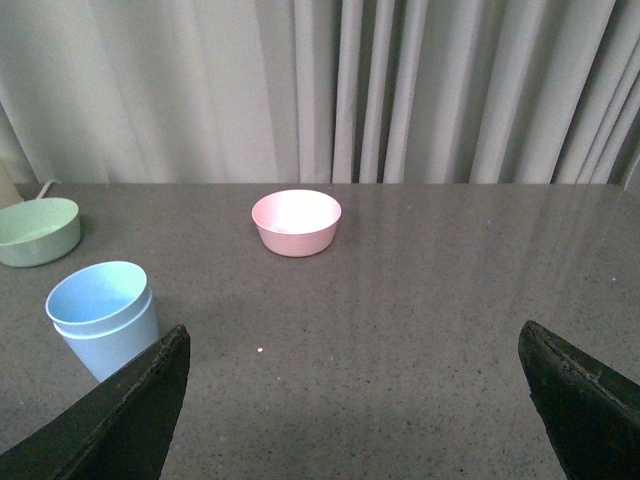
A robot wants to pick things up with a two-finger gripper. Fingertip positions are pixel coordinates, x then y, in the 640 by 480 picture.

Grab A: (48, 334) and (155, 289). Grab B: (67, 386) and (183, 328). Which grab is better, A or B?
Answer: A

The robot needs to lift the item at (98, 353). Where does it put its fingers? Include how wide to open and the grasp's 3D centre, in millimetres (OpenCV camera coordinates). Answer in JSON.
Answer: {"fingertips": [[48, 339], [161, 296]], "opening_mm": 90, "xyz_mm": [-179, 61, 334]}

